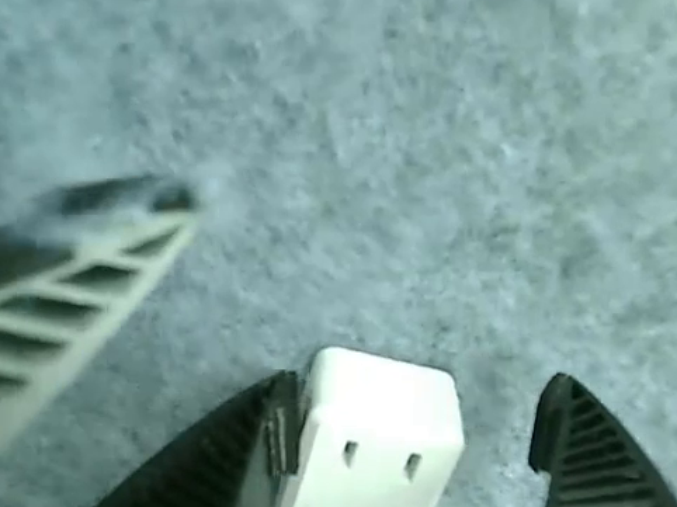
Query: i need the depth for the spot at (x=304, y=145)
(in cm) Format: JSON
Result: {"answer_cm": 11.4}
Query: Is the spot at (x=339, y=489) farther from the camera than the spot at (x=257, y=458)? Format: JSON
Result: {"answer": true}
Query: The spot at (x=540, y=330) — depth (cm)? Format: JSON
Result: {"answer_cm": 12.9}
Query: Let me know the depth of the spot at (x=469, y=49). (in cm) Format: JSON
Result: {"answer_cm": 10.7}
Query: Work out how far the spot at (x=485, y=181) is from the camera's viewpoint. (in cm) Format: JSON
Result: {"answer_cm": 11.7}
